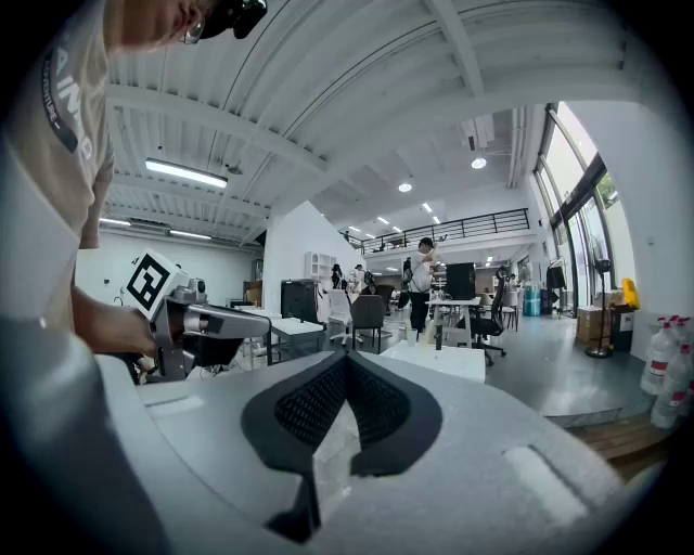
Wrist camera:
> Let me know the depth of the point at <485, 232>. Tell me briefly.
The depth is 4.9 m.
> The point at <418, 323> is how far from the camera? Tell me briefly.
It's 2.2 m away.
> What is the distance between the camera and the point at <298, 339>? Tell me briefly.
1.4 m from the camera.
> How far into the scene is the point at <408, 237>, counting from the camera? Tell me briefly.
Estimated at 7.1 m.
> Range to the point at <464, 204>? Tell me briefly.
Somewhere near 5.4 m.
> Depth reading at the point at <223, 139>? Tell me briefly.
Looks like 1.3 m.
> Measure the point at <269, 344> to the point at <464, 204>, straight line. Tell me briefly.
Around 7.5 m.
